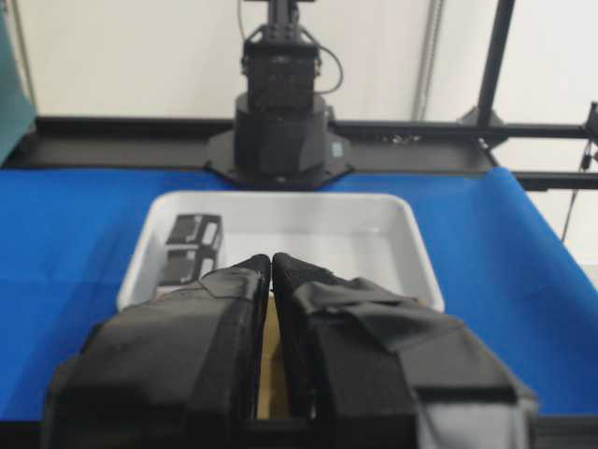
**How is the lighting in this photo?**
The scene is evenly and brightly lit, though the gripper in the foreground looks dark.

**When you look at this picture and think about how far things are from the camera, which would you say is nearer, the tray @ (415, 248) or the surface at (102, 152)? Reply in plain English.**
The tray @ (415, 248) is nearer.

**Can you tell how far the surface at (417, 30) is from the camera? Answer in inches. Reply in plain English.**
Approximately 47.6in.

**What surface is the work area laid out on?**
It is laid out on a flat, bright blue surface.

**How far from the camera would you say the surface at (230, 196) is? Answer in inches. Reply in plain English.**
22.5in from the camera.

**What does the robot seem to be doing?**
It seems to be picking up or placing an item at a container with its gripper.

